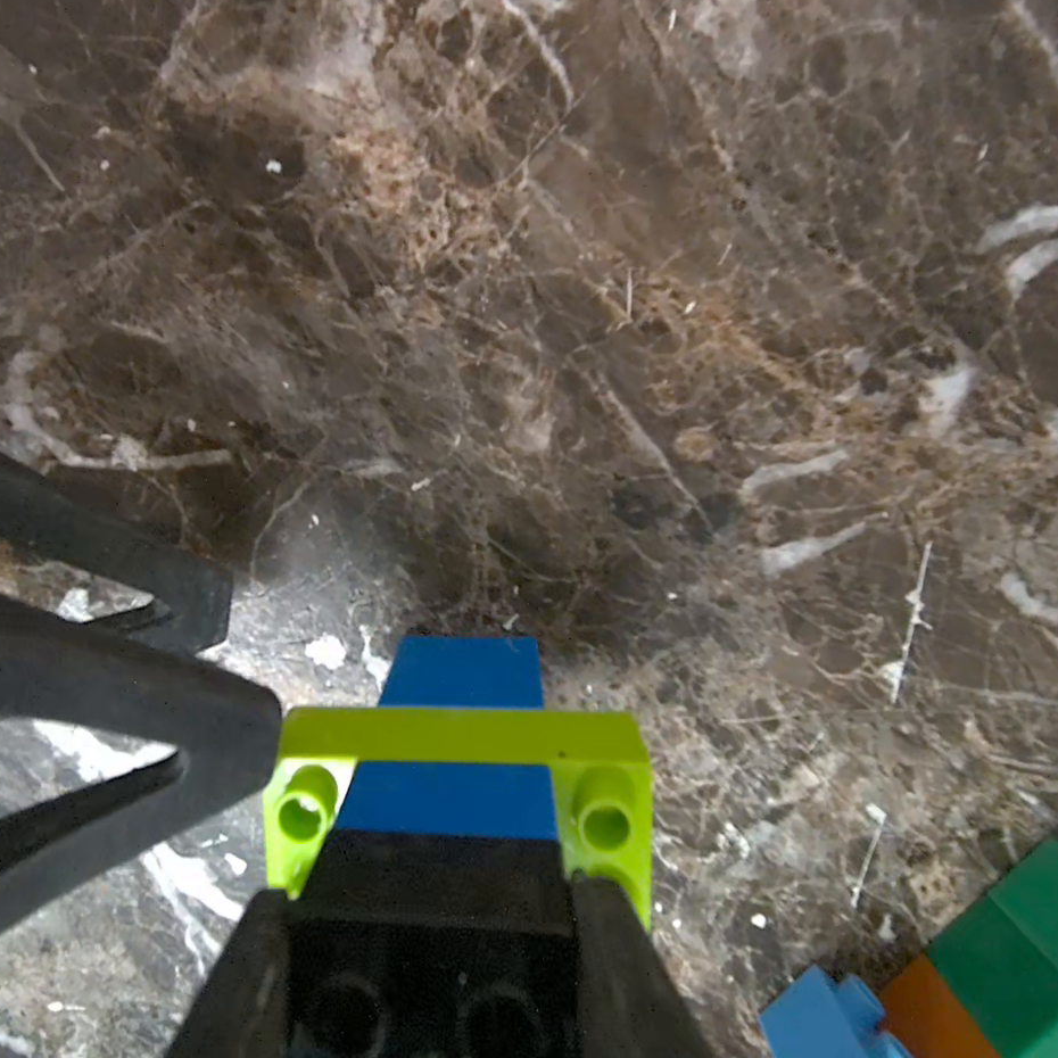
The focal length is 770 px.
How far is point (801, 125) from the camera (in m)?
0.16
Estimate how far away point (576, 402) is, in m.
0.17
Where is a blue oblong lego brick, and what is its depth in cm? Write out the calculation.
Location: (411, 799)
Edge pixels: (347, 793), (554, 804)
Span in pixels = sqrt((554 - 347)^2 + (804 - 793)^2) = 207 px
True span: about 3.1 cm
Distance from the camera = focal length * true span / span in pixels = 770 * 3.1 / 207 = 11.5 cm
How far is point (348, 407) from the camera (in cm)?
17.7
